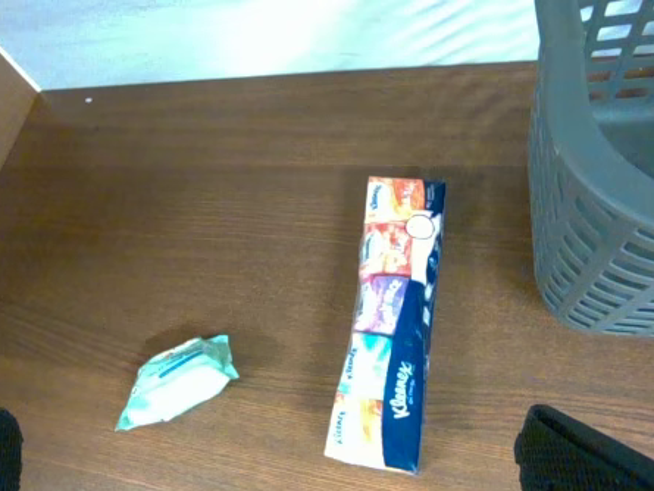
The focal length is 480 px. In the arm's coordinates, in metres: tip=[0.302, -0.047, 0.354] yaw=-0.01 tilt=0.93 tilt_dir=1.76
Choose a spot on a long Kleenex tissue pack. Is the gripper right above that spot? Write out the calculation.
Long Kleenex tissue pack: pixel (376, 424)
Spot straight below the gripper: (389, 480)
Gap right in the picture ≈ -0.003 m
Gap up in the picture ≈ 0.040 m
Picture right, in the arm's axes = (cos(yaw), sin(yaw)) = (cos(-0.01), sin(-0.01)) = (1.000, -0.010)
Picture up, in the arm's axes = (-sin(yaw), cos(yaw)) = (0.010, 1.000)
Move = gap right × picture right + gap up × picture up = -0.003 × (1.000, -0.010) + 0.040 × (0.010, 1.000) = (-0.003, 0.040) m
New position = tip + move = (0.302, -0.047) + (-0.003, 0.040) = (0.299, -0.007) m
Distance to move = √((-0.003)² + 0.040²) = 0.040 m
Lined up (within 0.02 m)? 0.040 ≥ 0.02, so no
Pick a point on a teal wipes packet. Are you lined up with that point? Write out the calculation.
Teal wipes packet: pixel (187, 374)
Spot straight below the gripper: (389, 480)
Gap right in the picture ≈ -0.177 m
Gap up in the picture ≈ 0.090 m
Picture right, in the arm's axes = (cos(yaw), sin(yaw)) = (cos(-0.01), sin(-0.01)) = (1.000, -0.010)
Picture up, in the arm's axes = (-sin(yaw), cos(yaw)) = (0.010, 1.000)
Move = gap right × picture right + gap up × picture up = -0.177 × (1.000, -0.010) + 0.090 × (0.010, 1.000) = (-0.176, 0.092) m
New position = tip + move = (0.302, -0.047) + (-0.176, 0.092) = (0.126, 0.045) m
Distance to move = √((-0.176)² + 0.092²) = 0.199 m
Lined up (within 0.02 m)? 0.199 ≥ 0.02, so no
